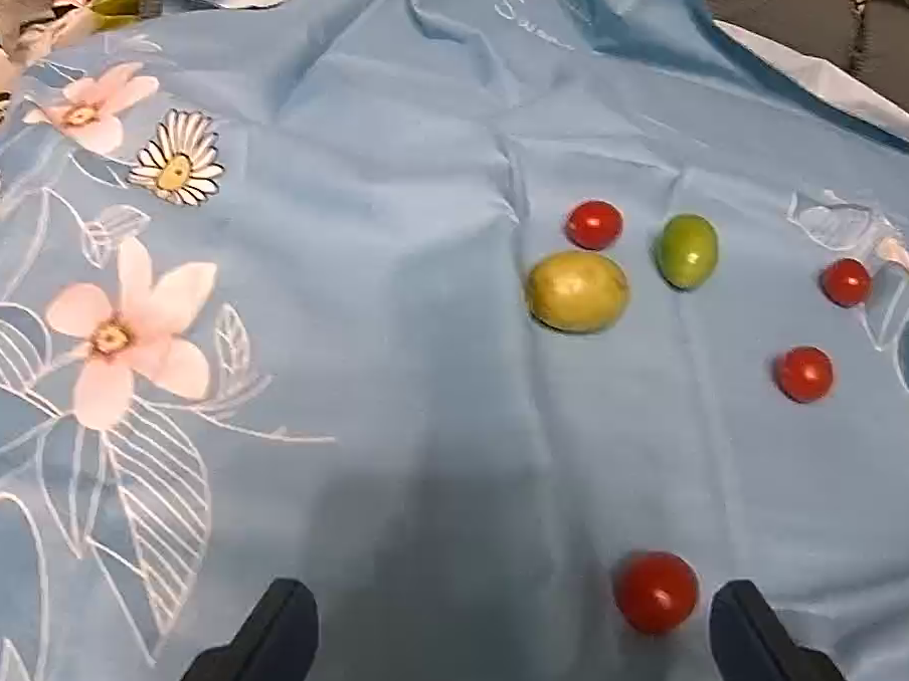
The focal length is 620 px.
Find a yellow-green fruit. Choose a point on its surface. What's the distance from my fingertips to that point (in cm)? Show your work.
Where the fingertips would meet: pixel (519, 588), depth: about 13.1 cm
Yellow-green fruit: pixel (571, 289), depth: about 24.9 cm
Forward = object depth - fingertip depth = 24.9 - 13.1 = 11.8 cm
Right of the fingertips: about 2.1 cm
Down from the fingertips: about -9.1 cm
Total distance = sqrt(forward^2 + right^2 + down^2) = sqrt(11.8^2 + 2.1^2 + (-9.1)^2) = 15.0 cm
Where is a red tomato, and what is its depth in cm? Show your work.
Position in the image: (656, 589)
Edge pixels: (656, 551), (656, 635)
Size in the image = 635 - 551 = 84 px
Physical size: about 2.7 cm
Distance = focal length * physical size / size in the image = 620 * 2.7 / 84 = 19.9 cm
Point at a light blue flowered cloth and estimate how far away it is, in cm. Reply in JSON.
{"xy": [208, 334], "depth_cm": 21.7}
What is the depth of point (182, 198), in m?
0.253
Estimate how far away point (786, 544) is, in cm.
23.1
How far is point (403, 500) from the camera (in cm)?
20.2
